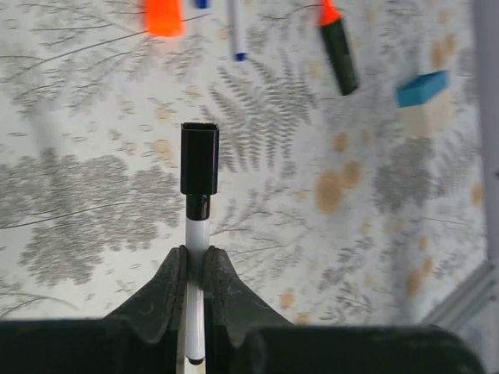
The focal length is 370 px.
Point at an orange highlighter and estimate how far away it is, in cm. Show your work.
Position in the image: (165, 25)
Endpoints: (145, 18), (181, 18)
Size in the image = 181 - 145 = 36 px
True size ≈ 2.6 cm
Distance = focal length · true size / size in the image = 370 · 2.6 / 36 = 26.7 cm
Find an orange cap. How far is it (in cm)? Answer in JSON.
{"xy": [329, 17], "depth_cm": 35.1}
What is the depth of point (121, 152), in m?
0.259
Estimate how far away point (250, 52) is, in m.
0.316
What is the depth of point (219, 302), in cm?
8.9
